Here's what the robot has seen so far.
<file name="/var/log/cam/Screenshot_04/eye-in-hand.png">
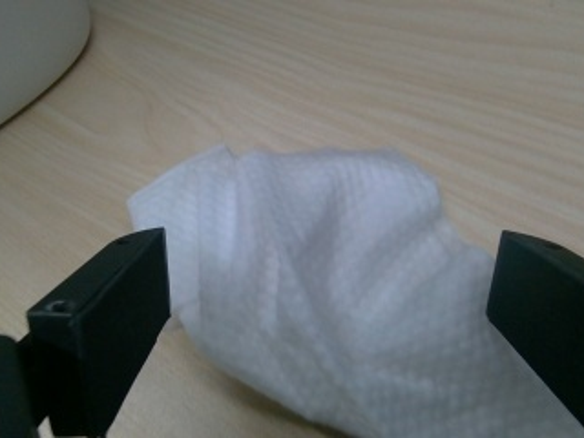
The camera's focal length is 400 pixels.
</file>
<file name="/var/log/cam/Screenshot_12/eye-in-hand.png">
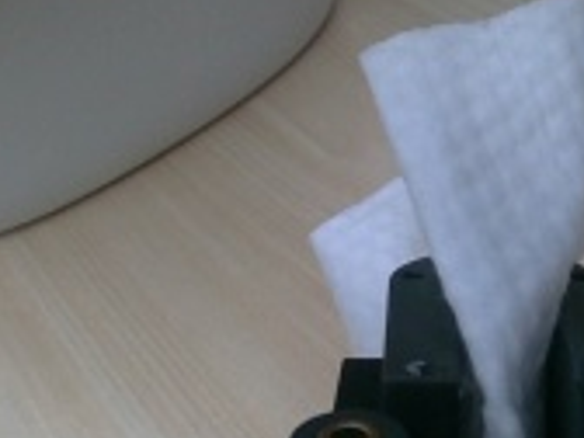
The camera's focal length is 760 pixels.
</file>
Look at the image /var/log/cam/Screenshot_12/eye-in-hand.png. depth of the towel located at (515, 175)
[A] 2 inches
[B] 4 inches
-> [B]
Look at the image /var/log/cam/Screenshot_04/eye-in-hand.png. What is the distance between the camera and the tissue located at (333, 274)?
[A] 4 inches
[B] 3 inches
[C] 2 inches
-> [A]
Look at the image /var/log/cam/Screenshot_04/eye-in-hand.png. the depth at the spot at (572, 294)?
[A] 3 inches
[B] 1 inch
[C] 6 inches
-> [A]
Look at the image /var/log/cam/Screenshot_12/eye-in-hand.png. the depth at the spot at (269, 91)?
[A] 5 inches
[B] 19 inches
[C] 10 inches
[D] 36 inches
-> [C]
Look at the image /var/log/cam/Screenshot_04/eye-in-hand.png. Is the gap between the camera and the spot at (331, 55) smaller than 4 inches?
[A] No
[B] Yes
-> [A]
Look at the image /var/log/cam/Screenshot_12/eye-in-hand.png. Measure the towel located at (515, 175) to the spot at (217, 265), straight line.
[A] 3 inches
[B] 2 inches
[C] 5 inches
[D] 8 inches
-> [C]
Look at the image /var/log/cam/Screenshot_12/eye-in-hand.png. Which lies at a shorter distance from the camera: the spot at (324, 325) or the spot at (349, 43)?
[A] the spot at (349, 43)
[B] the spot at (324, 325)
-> [B]
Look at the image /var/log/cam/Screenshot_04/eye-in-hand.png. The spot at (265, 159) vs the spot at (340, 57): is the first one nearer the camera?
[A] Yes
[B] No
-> [A]
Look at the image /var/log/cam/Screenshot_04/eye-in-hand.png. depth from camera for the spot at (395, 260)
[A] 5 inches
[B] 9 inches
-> [A]
